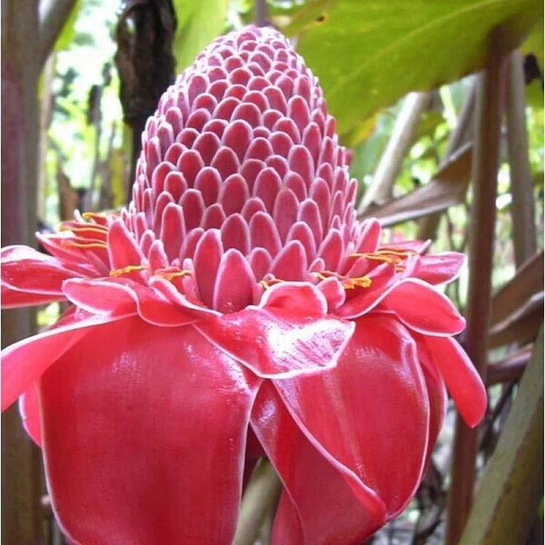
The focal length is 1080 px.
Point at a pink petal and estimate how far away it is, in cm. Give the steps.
Pixel: (369, 412)
Endpoints: (356, 323), (386, 517)
Span in pixels = √((386 - 356)² + (517 - 323)²) = 196 px
True span ≈ 5.3 cm
Depth = focal length × true span / span in pixels = 1080 × 5.3 / 196 = 29.2 cm
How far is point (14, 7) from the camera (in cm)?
42.1
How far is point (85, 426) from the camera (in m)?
0.284
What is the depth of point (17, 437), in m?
0.418
